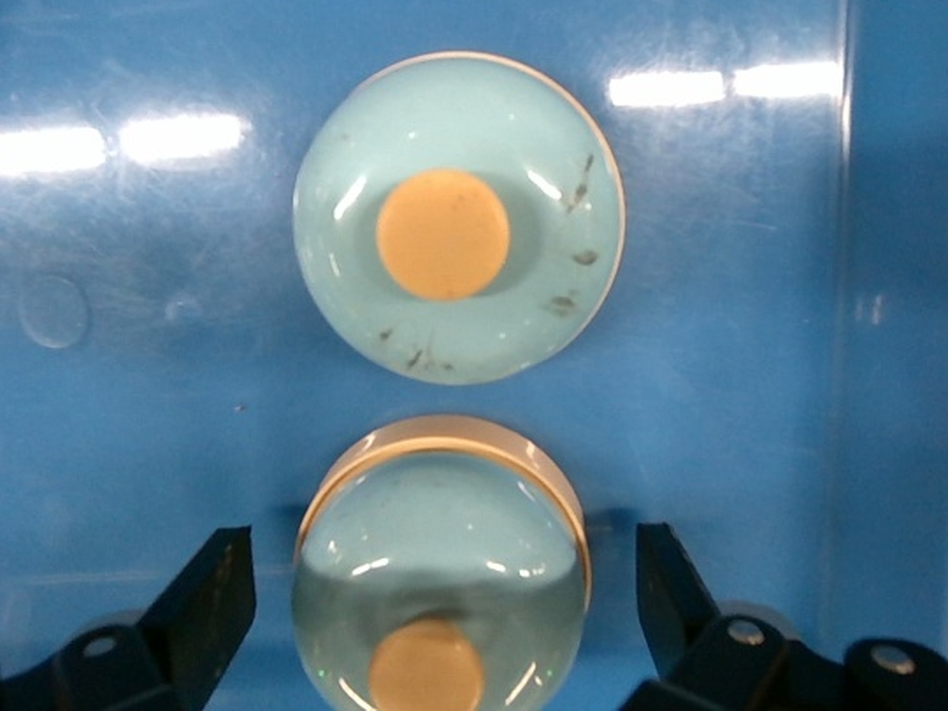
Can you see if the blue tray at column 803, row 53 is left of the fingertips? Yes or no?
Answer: no
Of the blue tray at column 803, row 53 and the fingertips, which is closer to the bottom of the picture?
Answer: the fingertips
